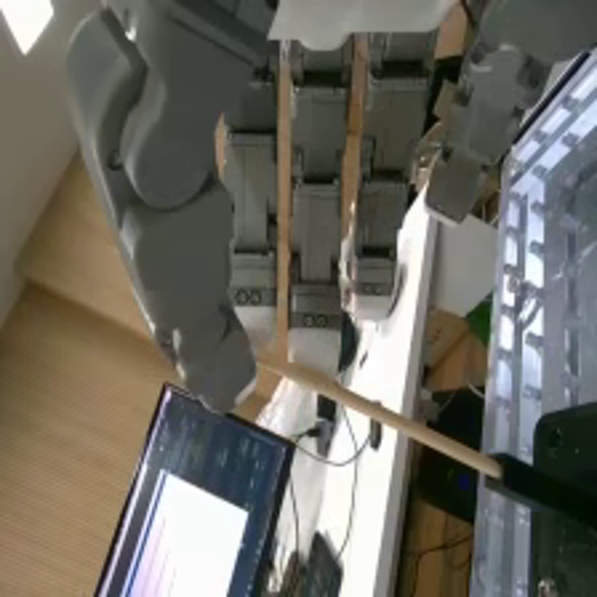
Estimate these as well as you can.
Question: Is the surface at (281, 537) or the surface at (38, 283) the nearer one?
Answer: surface at (281, 537)

Question: nearer the camera? the surface at (49, 377) or the surface at (555, 238)
Answer: surface at (555, 238)

Question: Estimate the distance from the camera to the surface at (278, 475). Report lengths in metres. Number only.
Answer: 0.80

Question: Please identify which of the surface at (451, 342) and the surface at (46, 475) is nearest the camera.
Answer: surface at (451, 342)

Question: Between the surface at (278, 475) and the surface at (46, 475), how far is it? Report lengths in metres. Number only.
Answer: 2.14

Question: Distance between the surface at (555, 238) and the surface at (451, 342) please
Report lengths in metres. Number only.
Answer: 1.76

Question: What's the 3D distance the surface at (38, 283) to the surface at (49, 377)? Report lengths in metres. Number only.
Answer: 0.46

